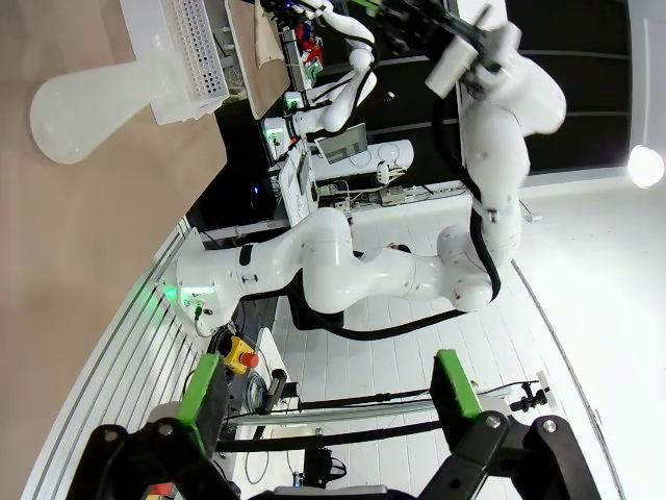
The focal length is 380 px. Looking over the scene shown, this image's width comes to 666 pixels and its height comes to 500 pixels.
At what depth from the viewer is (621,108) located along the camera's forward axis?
3.889 meters

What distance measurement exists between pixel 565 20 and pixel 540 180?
223.6 centimetres

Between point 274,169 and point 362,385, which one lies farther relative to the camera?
point 362,385

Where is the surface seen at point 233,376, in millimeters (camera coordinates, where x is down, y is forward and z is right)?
(324, 963, -265)

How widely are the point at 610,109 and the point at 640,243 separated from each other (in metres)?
2.059

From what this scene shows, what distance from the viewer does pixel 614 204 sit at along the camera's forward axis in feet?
12.579

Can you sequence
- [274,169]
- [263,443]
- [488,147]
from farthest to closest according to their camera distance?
[274,169], [263,443], [488,147]

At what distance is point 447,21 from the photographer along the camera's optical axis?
0.409 meters

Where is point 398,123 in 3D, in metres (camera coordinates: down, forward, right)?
(-1.720, 4.616, 0.860)

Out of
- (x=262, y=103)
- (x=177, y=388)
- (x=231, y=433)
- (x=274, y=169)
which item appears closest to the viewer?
(x=177, y=388)

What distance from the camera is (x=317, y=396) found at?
287.1cm

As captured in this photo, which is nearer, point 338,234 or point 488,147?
point 488,147

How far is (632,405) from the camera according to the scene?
6.582 feet

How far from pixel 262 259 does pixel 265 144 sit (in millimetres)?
1123

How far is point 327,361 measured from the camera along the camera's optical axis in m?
3.148

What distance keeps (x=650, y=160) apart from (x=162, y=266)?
3.337 metres

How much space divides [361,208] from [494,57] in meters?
4.919

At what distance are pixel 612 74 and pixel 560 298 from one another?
3373 millimetres

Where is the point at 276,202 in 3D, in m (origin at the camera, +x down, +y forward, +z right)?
(-0.441, 3.038, -0.451)

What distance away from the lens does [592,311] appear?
2.786 metres

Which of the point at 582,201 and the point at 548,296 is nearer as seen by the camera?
the point at 548,296

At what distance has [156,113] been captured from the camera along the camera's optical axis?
549 mm

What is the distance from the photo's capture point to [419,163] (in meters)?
5.026
